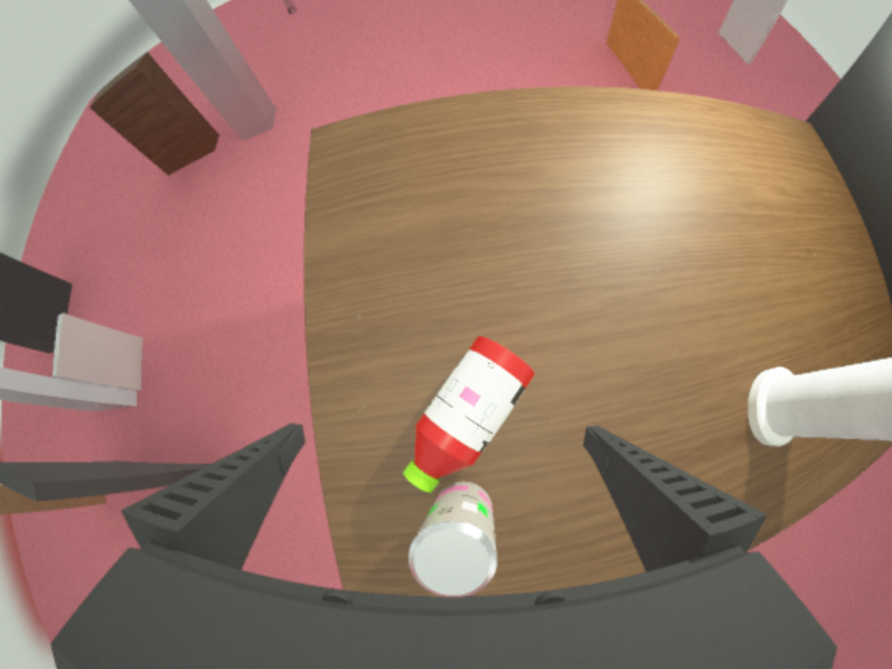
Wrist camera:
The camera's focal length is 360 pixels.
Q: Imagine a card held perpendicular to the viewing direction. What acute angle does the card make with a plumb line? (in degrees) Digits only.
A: 76
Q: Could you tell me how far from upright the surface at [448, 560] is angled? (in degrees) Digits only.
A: 90
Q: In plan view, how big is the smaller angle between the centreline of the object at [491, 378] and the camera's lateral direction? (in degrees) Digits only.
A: 55
